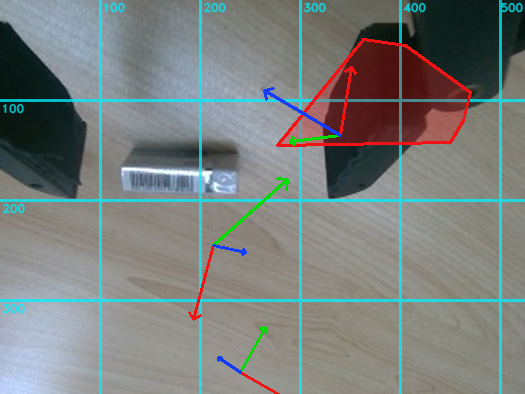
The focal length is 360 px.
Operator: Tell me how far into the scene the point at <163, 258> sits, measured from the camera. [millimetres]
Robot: Around 167 mm.
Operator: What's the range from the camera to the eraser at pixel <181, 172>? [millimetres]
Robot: Around 129 mm.
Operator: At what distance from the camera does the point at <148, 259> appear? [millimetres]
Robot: Around 167 mm.
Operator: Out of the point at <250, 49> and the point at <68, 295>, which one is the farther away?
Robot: The point at <68, 295>.
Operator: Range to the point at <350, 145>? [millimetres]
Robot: Around 81 mm.
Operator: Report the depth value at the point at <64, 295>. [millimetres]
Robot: Around 174 mm.
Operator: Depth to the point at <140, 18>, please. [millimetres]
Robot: Around 119 mm.
